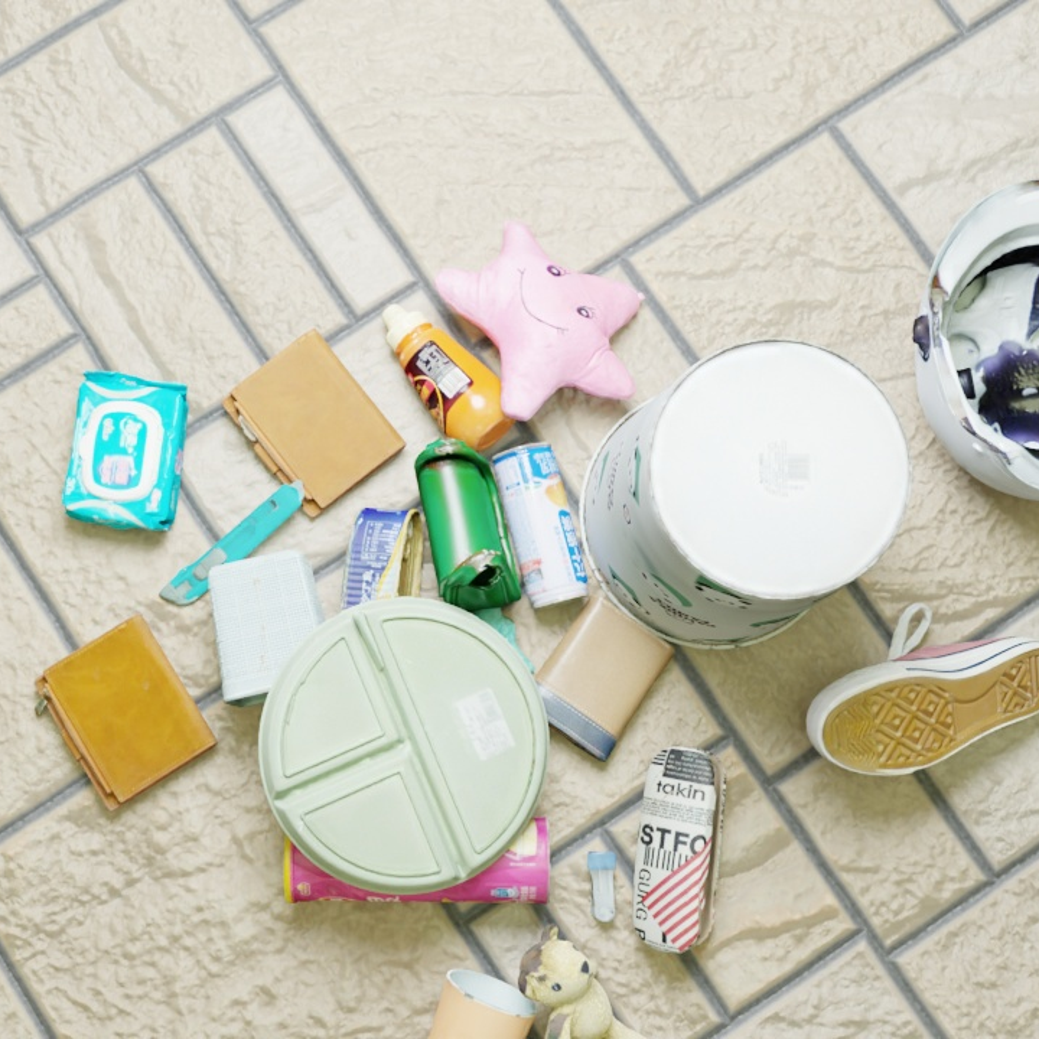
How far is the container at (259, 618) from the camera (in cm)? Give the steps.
Edge pixels: (260, 555), (259, 700)
True size ≈ 12.0 cm
Apparent size = √((260 − 259)² + (700 − 555)²) = 145 px
Focal length ≈ 1320 px
Distance from the camera = focal length × true size ÷ apparent size = 1320 × 12.0 ÷ 145 = 109.2 cm
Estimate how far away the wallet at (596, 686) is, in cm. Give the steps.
Edge pixels: (637, 620), (559, 732)
True size ≈ 11.4 cm
Apparent size = √((637 − 559)² + (732 − 620)²) = 136 px
Distance from the camera = focal length × true size ÷ apparent size = 1320 × 11.4 ÷ 136 = 110.6 cm
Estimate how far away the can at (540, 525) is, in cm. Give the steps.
Edge pixels: (521, 445), (561, 603)
True size ≈ 13.8 cm
Apparent size = √((561 − 521)² + (603 − 445)²) = 163 px
Distance from the camera = focal length × true size ÷ apparent size = 1320 × 13.8 ÷ 163 = 111.8 cm
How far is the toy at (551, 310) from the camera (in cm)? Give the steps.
Edge pixels: (511, 223), (608, 399)
True size ≈ 17.2 cm
Apparent size = √((608 − 511)² + (399 − 223)²) = 201 px
Distance from the camera = focal length × true size ÷ apparent size = 1320 × 17.2 ÷ 201 = 113.0 cm
